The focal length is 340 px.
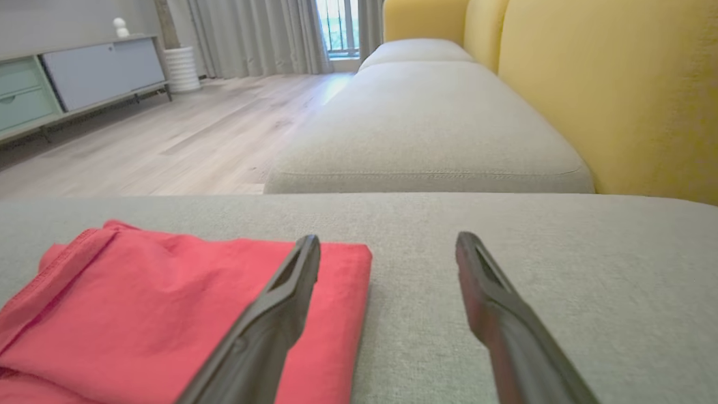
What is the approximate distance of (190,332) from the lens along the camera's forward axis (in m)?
0.188

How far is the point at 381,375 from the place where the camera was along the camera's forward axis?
0.179 m

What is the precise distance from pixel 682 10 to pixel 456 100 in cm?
43.0

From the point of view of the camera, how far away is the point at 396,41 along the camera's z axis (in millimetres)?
2288

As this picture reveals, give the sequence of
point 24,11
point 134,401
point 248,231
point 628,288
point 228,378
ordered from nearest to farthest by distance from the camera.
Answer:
point 228,378
point 134,401
point 628,288
point 248,231
point 24,11

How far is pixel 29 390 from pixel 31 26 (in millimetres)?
2873

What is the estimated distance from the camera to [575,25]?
25.95 inches

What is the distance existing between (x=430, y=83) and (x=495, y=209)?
70.9 cm

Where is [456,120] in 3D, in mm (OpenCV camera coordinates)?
(187, -156, 641)

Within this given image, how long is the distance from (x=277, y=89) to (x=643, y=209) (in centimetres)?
296.4

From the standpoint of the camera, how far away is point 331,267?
21.9 centimetres

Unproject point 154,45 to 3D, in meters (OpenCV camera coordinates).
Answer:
(-1.514, -1.162, 2.618)

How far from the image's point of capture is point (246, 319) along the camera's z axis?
0.078 meters

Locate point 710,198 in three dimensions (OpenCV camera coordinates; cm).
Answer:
(48.7, -0.7, 41.7)

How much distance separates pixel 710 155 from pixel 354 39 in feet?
11.550

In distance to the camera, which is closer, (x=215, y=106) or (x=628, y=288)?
(x=628, y=288)

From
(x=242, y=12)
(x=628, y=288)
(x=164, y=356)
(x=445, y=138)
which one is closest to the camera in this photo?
(x=164, y=356)

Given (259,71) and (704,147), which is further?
(259,71)

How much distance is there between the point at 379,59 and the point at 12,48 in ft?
6.964

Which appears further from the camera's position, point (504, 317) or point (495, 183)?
point (495, 183)

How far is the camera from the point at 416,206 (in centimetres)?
35.5

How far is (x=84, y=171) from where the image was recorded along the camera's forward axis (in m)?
1.600

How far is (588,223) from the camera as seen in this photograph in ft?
0.991
